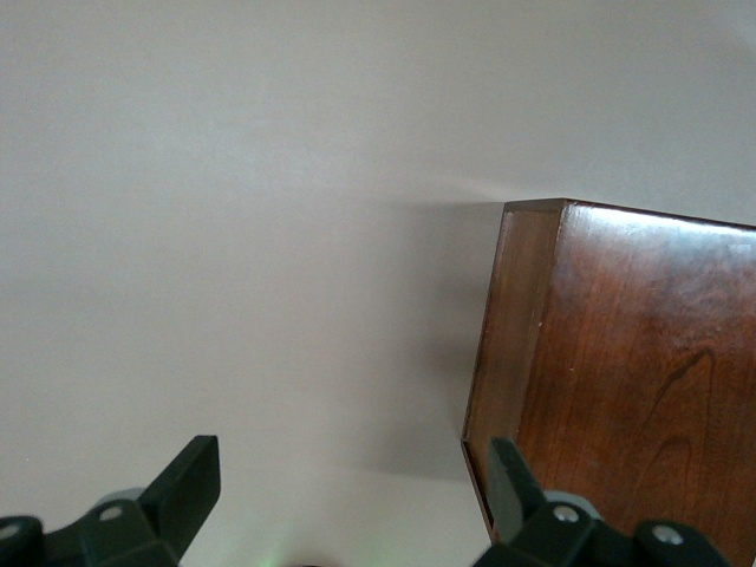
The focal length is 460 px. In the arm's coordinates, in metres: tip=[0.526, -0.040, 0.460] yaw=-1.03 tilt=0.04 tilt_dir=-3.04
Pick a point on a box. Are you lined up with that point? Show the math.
Box: pixel (626, 356)
Spot straight below the gripper: (380, 290)
Offset right in the image ~ 0.230 m
Offset up in the image ~ -0.036 m
Image right, in the arm's axes = (cos(yaw), sin(yaw)) = (cos(-1.03), sin(-1.03)) = (0.515, -0.857)
Image up, in the arm's axes = (-sin(yaw), cos(yaw)) = (0.857, 0.515)
Move = offset right * image right + offset up * image up = 0.230 * (0.515, -0.857) + (-0.036) * (0.857, 0.515) = (0.088, -0.216) m
Goal = tip + move = (0.526, -0.040) + (0.088, -0.216) = (0.614, -0.256) m
Length of the move = sqrt(0.088**2 + (-0.216)**2) = 0.233 m
Lined up (within 0.02 m)? 0.233 >= 0.02, so no
